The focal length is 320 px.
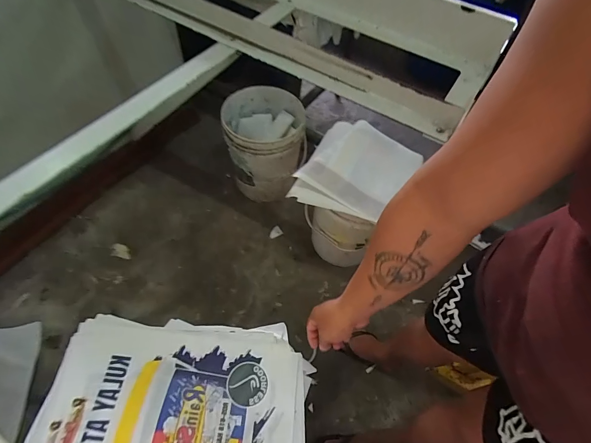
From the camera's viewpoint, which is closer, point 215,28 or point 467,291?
point 467,291

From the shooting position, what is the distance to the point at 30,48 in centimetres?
96.8

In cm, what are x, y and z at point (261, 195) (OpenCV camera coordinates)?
(-14.6, -11.3, 138.0)

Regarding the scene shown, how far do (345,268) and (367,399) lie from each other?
0.456m

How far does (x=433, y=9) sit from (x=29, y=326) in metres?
1.463

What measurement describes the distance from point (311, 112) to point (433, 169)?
5.754 feet

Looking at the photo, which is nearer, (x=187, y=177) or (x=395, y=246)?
(x=395, y=246)

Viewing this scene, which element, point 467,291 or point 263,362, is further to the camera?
point 263,362

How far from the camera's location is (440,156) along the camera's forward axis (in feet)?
1.041

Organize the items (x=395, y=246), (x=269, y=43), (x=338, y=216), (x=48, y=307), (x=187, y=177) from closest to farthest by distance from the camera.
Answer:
(x=395, y=246) < (x=269, y=43) < (x=338, y=216) < (x=48, y=307) < (x=187, y=177)

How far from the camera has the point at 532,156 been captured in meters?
0.230

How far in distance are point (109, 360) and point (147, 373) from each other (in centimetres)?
7.2

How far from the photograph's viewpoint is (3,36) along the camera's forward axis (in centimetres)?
90.8

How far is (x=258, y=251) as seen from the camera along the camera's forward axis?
1.289m

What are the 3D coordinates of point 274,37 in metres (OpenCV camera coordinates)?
(-0.046, -0.399, 0.700)

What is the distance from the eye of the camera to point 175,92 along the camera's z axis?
0.630 m

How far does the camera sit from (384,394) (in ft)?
3.353

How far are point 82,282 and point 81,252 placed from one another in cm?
10.8

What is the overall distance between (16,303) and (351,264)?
3.854 feet

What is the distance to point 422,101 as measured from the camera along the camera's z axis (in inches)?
24.24

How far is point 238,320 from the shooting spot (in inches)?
44.47

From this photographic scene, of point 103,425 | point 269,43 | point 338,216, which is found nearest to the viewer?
point 103,425

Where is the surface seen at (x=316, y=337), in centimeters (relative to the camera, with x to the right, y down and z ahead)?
(3.7, 20.4, 56.9)
